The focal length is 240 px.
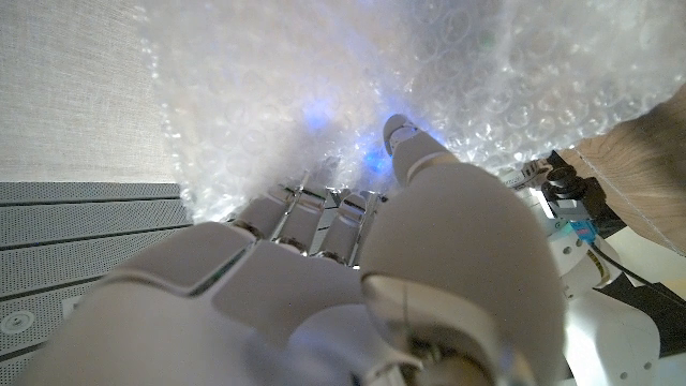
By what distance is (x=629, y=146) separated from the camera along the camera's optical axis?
24.2cm

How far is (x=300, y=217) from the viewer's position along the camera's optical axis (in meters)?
0.108

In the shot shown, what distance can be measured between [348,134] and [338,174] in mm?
21

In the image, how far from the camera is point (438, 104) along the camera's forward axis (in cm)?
13.3

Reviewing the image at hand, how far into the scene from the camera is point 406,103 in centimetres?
13.2

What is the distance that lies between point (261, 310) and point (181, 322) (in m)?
0.016

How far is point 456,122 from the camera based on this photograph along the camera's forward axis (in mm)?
135

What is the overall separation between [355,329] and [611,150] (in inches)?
16.05

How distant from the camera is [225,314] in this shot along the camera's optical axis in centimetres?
5.4

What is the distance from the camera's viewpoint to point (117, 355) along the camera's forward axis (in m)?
0.043

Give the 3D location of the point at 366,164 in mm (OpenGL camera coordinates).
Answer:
(11, 19, -133)

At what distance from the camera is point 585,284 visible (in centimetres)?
25.1

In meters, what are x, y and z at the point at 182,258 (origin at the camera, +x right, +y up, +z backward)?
(-0.042, -0.014, -0.061)

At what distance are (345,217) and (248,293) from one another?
0.065 metres

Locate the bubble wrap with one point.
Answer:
[321, 74]
